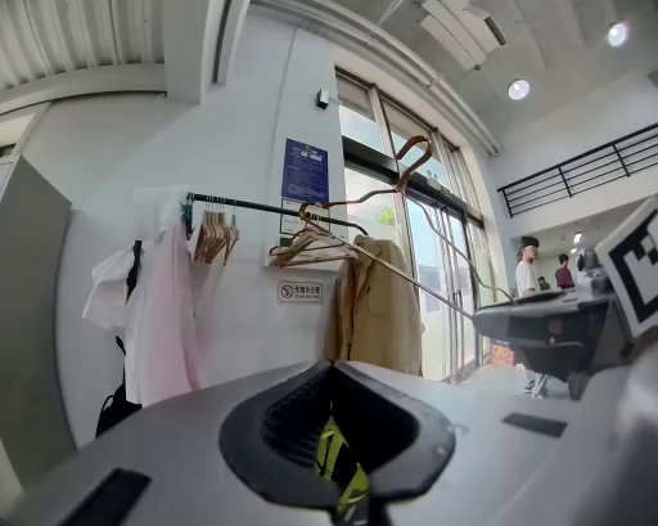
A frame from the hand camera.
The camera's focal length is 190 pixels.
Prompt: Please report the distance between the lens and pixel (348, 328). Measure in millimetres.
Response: 834

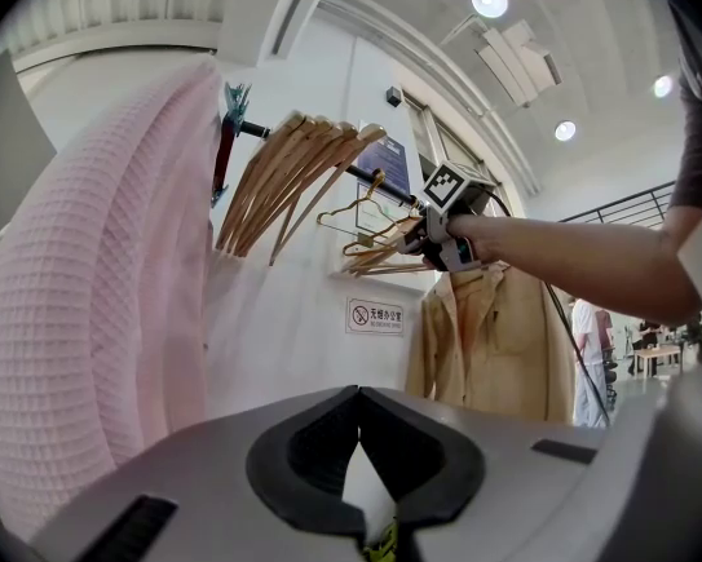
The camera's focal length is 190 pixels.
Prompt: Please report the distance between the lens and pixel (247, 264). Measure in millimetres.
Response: 504

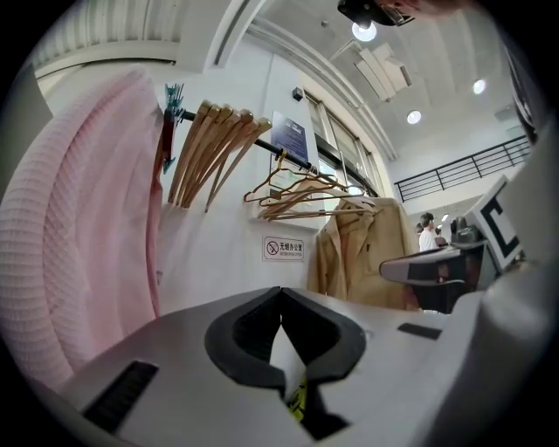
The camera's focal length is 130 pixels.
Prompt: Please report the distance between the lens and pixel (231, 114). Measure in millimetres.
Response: 116

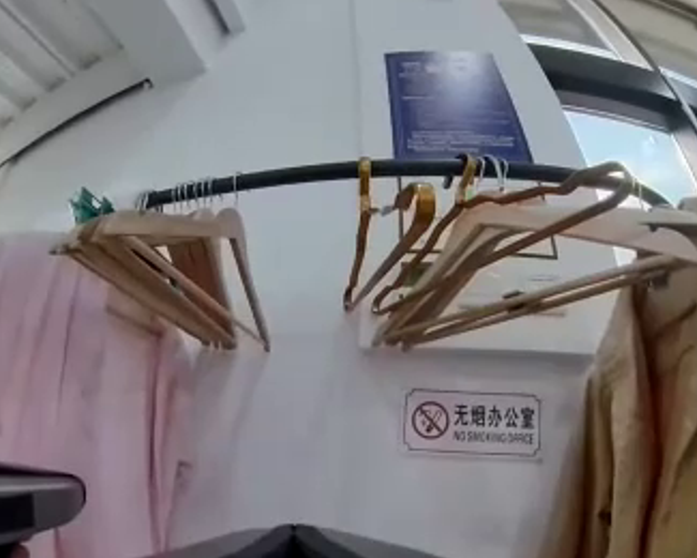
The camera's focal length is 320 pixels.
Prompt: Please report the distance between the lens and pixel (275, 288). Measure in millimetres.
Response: 668

